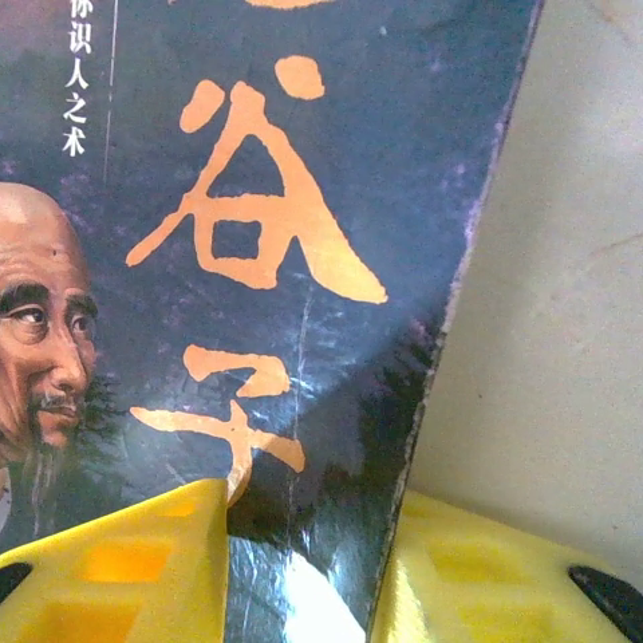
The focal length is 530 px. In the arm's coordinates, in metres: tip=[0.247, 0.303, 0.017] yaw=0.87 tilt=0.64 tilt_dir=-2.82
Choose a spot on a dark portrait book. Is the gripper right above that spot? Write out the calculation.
Dark portrait book: pixel (170, 228)
Spot straight below the gripper: (299, 509)
Gap right in the picture: about -0.018 m
Gap up in the picture: about 0.049 m
Picture right, in the arm's axes = (cos(yaw), sin(yaw)) = (cos(0.87), sin(0.87)) = (0.645, 0.764)
Picture up, in the arm's axes = (-sin(yaw), cos(yaw)) = (-0.764, 0.645)
Move = gap right * picture right + gap up * picture up = -0.018 * (0.645, 0.764) + 0.049 * (-0.764, 0.645) = (-0.049, 0.018) m
Goal = tip + move = (0.247, 0.303) + (-0.049, 0.018) = (0.198, 0.321) m
Distance to move = sqrt((-0.049)^2 + 0.018^2) = 0.052 m
Lined up (within 0.02 m)? 0.052 >= 0.02, so no
